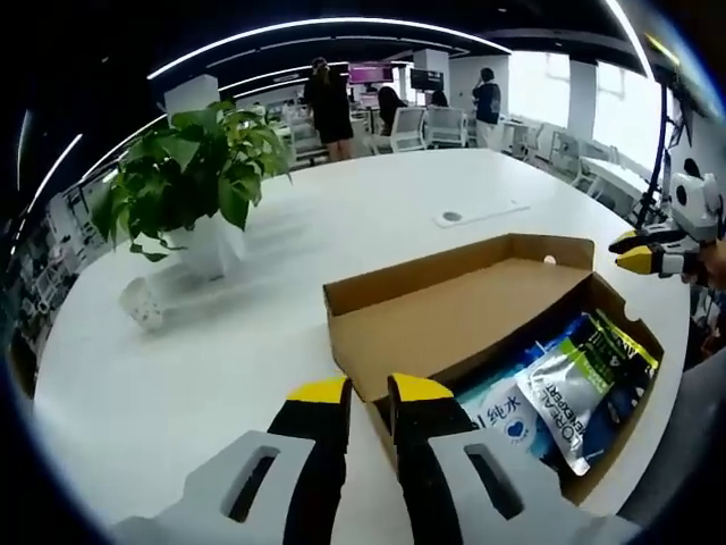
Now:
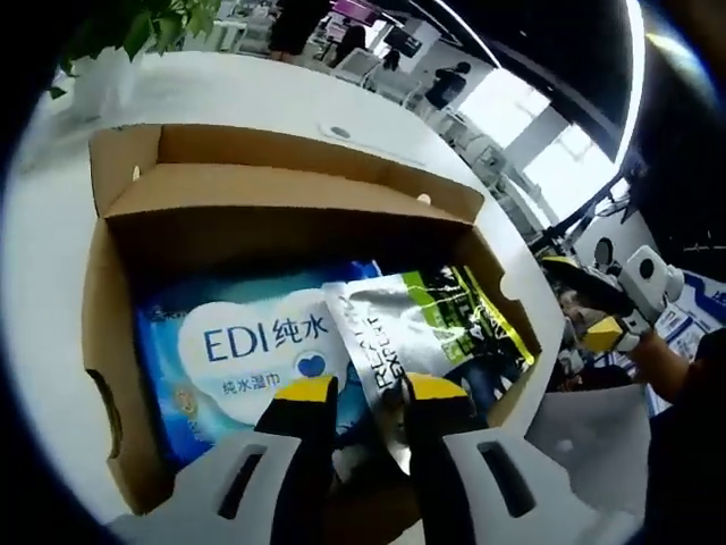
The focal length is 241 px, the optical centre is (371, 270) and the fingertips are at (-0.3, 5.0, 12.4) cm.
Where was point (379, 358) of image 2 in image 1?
[557, 409]
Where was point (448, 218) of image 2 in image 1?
[576, 279]
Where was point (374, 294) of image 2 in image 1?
[546, 368]
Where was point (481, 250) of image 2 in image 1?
[605, 290]
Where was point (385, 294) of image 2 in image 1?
[552, 365]
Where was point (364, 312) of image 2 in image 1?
[543, 384]
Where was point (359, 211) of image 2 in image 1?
[523, 325]
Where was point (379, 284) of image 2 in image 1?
[547, 360]
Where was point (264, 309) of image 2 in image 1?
[478, 404]
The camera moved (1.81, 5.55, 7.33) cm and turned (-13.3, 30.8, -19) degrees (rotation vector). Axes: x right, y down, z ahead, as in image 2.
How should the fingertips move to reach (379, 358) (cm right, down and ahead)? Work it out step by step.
Same point in image 1: (557, 409)
Lens distortion: too large to triangulate
Depth ≈ 12.6 cm
Right of the camera ≈ 0.4 cm
Down from the camera ≈ 4.8 cm
Offset = (right, down, depth) − fingertips = (0.4, 4.8, 12.6) − (-0.3, 5.0, 12.4) = (0.7, -0.2, 0.2) cm
Would the fingertips close on that exact spot? yes
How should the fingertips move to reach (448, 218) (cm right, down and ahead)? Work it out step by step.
Same point in image 1: (576, 279)
Lens distortion: too large to triangulate
Depth ≈ 20.5 cm
Right of the camera ≈ 6.9 cm
Down from the camera ≈ -4.7 cm
Offset = (right, down, depth) − fingertips = (6.9, -4.7, 20.5) − (-0.3, 5.0, 12.4) = (7.2, -9.7, 8.1) cm
Would the fingertips close on that exact spot? no
